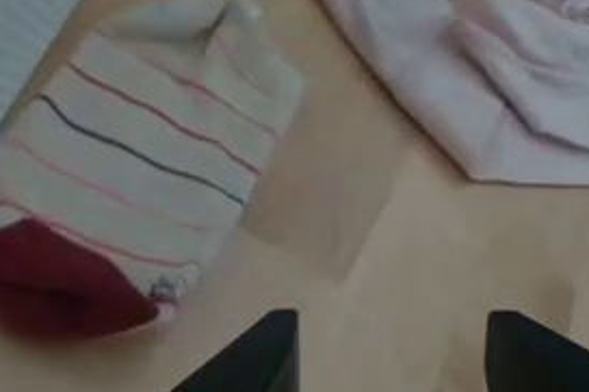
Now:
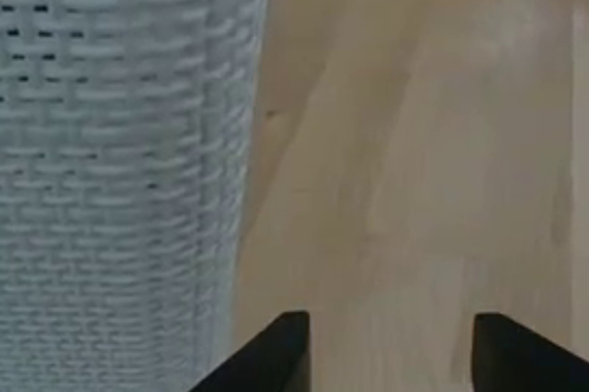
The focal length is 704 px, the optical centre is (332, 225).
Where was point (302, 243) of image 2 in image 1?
[142, 54]
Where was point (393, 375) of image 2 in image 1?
[179, 194]
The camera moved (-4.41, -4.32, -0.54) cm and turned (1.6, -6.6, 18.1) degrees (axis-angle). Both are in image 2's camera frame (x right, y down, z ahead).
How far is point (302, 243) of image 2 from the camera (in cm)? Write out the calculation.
Match in image 1: (142, 54)
Lens distortion: small
With the camera's turn undone = (142, 54) rotated by (-1.6, 6.6, -18.1) degrees = (187, 131)
Shift in x = 187 - 302 = -115 px
Pixels from centre = 187 - 332 = -145 px
Depth = (focal length * move right - pixels from centre * move ahead) / shift = (704 * (-4.41) - (-145) * (-0.54)) / (-115) = (-3104.64 - 78.3) / (-115) = -3182.94 / (-115) = 27.7 cm
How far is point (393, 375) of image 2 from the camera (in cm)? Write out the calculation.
Match in image 1: (179, 194)
Lens distortion: small
With the camera's turn undone = (179, 194) rotated by (-1.6, 6.6, -18.1) degrees = (262, 249)
Shift in x = 262 - 393 = -131 px
Pixels from centre = 262 - 332 = -70 px
Depth = (focal length * move right - pixels from centre * move ahead) / shift = (704 * (-4.41) - (-70) * (-0.54)) / (-131) = (-3104.64 - 37.8) / (-131) = -3142.44 / (-131) = 24.0 cm
